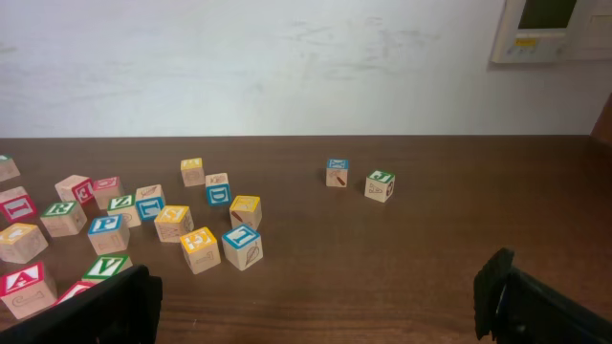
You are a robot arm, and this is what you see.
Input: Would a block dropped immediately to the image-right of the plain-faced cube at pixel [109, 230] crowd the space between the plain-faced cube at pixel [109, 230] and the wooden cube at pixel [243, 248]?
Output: yes
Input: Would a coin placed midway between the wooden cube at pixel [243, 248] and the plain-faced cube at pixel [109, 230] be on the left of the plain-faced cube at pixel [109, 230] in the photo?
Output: no
